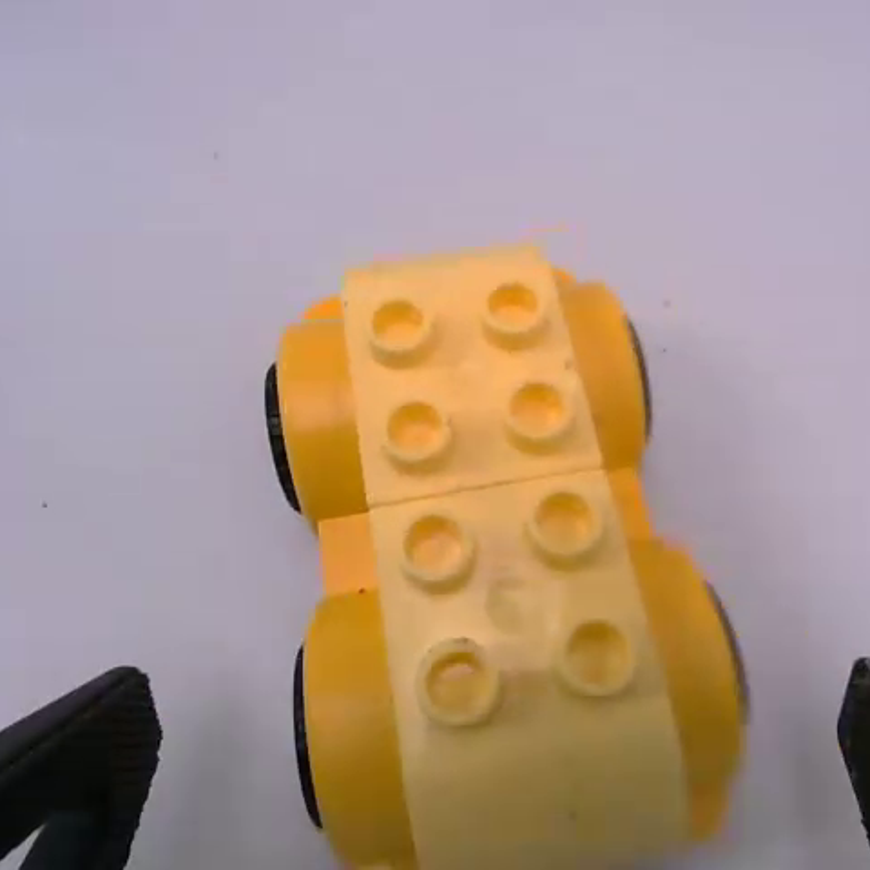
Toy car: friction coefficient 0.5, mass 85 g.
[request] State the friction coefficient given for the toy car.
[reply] The toy car's friction coefficient is given as 0.5.
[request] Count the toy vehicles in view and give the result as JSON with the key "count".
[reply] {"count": 1}
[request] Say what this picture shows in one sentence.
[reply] A yellow toy car with studs on top sits on a pale surface between two dark gripper fingers.
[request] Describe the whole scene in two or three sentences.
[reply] A toy vehicle made of yellow plastic, with a paler studded strip down its middle and black-edged wheels, rests on a plain, pale lavender-grey surface. Dark gripper fingers show at the lower left and right edges of the view. The rest of the surface is empty apart from a few tiny specks.
[request] fingertips to the yellow car @ (x=506, y=600), full move in tool frame pls
Answer in mm. Roughly is fine.
[reply] Right by 1 mm, up by 18 mm, back by 1 mm
